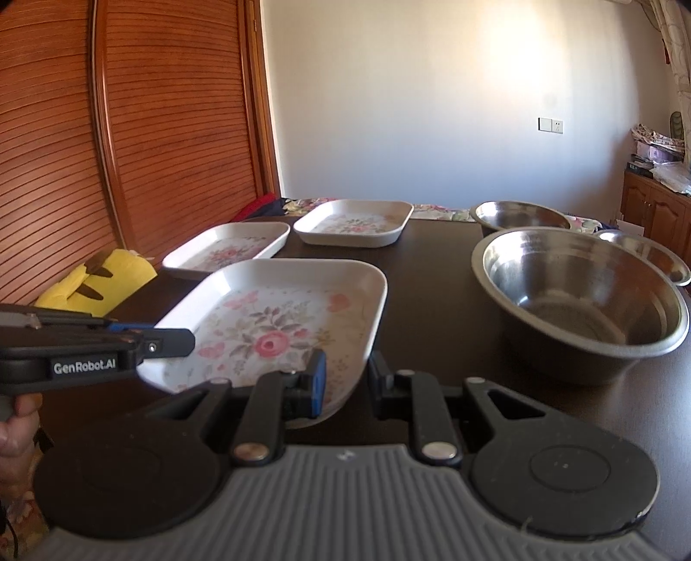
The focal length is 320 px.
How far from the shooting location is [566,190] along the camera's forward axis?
168.2cm

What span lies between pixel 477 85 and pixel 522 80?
312mm

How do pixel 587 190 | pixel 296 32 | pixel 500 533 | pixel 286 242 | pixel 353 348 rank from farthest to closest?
pixel 296 32, pixel 587 190, pixel 286 242, pixel 353 348, pixel 500 533

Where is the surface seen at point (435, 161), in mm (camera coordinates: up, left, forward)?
(796, -582, 1946)

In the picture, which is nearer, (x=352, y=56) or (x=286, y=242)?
(x=286, y=242)

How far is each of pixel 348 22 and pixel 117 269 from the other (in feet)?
6.889

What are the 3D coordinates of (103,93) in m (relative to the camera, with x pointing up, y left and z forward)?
(0.508, 0.653, 0.555)

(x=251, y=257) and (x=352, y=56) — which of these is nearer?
(x=251, y=257)

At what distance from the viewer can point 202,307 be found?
0.675 ft

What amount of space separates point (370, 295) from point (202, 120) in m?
1.098

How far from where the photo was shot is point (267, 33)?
71.78 inches

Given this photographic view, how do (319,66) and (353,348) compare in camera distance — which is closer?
(353,348)

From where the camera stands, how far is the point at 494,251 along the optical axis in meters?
0.226

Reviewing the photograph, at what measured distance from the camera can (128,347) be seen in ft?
0.369

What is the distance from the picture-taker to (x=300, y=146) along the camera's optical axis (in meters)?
2.213

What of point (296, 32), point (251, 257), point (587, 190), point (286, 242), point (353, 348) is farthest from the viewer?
point (296, 32)

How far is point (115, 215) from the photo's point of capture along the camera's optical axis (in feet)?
2.322

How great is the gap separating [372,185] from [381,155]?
0.231m

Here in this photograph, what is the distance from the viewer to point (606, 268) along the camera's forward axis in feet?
0.686

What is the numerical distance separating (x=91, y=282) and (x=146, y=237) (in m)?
0.287

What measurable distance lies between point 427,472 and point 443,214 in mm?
1330

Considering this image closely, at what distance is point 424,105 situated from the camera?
1.793 meters

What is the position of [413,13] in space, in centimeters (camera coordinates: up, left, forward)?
(174.2, -43.1, 148.7)
